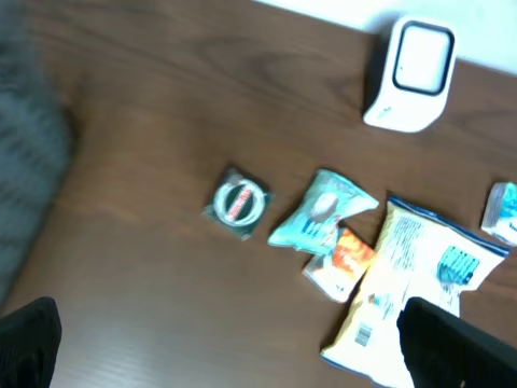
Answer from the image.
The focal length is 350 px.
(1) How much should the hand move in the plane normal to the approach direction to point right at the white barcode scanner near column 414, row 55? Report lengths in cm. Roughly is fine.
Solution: 23 cm right; 4 cm up
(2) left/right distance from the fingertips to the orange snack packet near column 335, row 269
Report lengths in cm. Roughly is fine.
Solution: 13 cm right
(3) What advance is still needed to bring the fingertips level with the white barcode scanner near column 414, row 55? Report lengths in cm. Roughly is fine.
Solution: about 38 cm
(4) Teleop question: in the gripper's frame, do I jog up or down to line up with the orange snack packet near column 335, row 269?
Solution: down
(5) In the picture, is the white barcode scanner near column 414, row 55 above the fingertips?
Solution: yes
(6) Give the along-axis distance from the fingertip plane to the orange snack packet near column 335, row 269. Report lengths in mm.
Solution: about 252 mm
